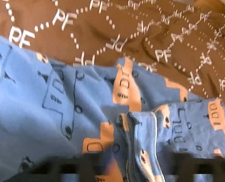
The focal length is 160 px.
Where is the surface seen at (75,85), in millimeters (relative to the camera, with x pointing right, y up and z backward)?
(-39, 6, -166)

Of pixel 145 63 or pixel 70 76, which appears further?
pixel 145 63

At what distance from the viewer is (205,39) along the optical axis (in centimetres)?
35.6

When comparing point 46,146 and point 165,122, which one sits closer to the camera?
point 46,146

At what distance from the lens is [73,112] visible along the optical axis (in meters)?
0.16

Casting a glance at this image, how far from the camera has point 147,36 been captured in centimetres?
29.4

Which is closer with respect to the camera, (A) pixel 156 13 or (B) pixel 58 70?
(B) pixel 58 70

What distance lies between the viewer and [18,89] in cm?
11.9

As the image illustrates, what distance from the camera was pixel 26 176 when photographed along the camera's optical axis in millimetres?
65

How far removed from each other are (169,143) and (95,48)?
16.8 cm

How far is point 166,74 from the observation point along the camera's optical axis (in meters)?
0.26

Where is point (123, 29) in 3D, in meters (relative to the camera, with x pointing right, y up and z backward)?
(0.015, 0.103, -0.254)

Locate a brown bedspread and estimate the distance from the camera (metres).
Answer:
[113, 12], 0.252 metres

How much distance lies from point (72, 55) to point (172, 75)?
166 mm

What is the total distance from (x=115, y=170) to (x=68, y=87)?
0.10 meters

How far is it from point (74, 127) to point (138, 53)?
6.98 inches

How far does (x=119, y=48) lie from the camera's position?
263 millimetres

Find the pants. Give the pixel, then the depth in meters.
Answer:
(49, 108), 0.141 meters

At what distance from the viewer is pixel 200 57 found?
0.945ft
